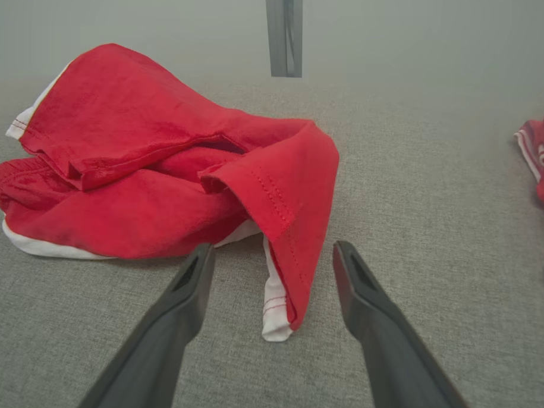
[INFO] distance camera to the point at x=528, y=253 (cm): 17
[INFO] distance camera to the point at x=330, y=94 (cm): 35
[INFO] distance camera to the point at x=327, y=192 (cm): 16
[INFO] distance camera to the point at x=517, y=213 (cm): 20
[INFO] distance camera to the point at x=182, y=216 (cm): 16
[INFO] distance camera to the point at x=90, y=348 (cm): 16
